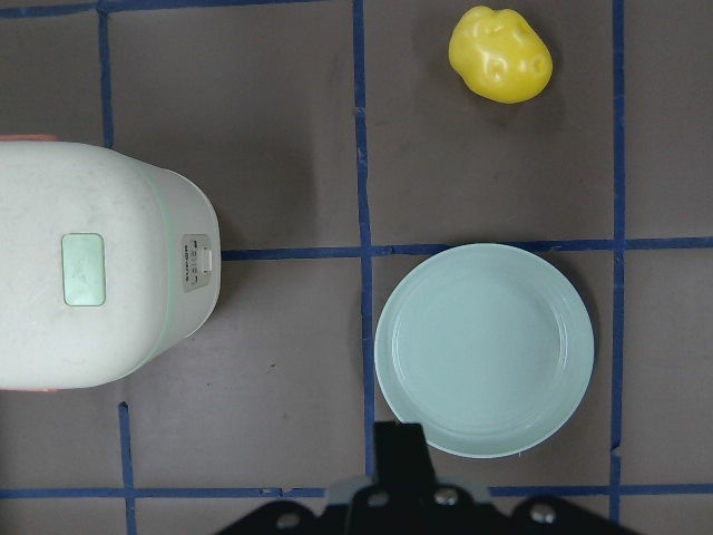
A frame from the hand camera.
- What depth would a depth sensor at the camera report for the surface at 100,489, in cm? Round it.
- The surface at 100,489 sits 53 centimetres from the camera.
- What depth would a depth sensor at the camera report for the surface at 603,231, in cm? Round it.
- The surface at 603,231 sits 49 centimetres from the camera.
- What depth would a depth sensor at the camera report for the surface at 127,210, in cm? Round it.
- The surface at 127,210 sits 32 centimetres from the camera.
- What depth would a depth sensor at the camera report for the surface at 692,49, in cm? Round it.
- The surface at 692,49 sits 47 centimetres from the camera.
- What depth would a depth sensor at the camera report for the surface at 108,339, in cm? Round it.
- The surface at 108,339 sits 33 centimetres from the camera.
